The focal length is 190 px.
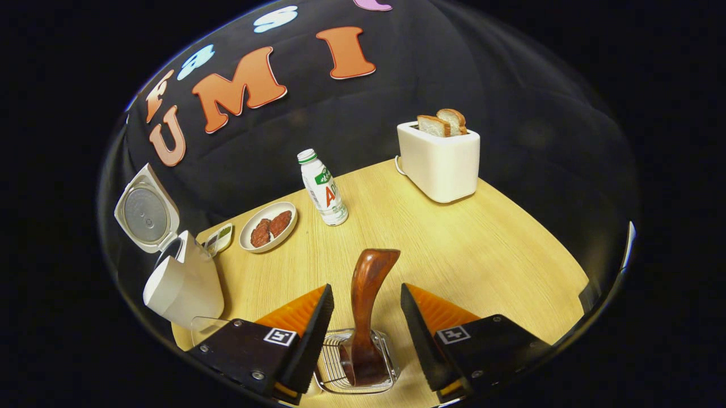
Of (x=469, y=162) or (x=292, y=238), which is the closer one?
(x=469, y=162)

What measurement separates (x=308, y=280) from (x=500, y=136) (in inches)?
34.41

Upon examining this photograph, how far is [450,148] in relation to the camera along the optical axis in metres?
0.284

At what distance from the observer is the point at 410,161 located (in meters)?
0.422

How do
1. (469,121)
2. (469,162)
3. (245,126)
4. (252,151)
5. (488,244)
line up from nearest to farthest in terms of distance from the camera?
(488,244) → (469,162) → (245,126) → (252,151) → (469,121)

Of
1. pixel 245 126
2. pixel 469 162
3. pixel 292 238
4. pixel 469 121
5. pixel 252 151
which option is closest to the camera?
pixel 469 162

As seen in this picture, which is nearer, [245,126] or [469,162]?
[469,162]

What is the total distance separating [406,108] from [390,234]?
0.544 meters

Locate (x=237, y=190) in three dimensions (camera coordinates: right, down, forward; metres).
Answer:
(-0.545, -0.085, 0.640)

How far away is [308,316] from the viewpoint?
9.1 centimetres

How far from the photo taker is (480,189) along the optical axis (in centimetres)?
38.2

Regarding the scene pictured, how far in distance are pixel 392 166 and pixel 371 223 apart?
0.297 metres

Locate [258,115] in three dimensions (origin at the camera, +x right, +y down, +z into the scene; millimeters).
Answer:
(-372, -372, 482)

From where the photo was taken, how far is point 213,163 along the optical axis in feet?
1.750

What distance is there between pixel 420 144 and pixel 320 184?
225 mm

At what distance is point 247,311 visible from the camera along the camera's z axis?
10.36 inches

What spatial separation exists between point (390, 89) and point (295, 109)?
348 millimetres

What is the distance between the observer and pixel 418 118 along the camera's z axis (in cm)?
35.8

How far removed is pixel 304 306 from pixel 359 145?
0.647 m

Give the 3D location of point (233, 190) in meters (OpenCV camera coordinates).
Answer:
(-0.562, -0.088, 0.634)

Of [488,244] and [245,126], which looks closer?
[488,244]

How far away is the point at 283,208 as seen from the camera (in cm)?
54.1

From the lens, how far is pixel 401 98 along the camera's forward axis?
547mm
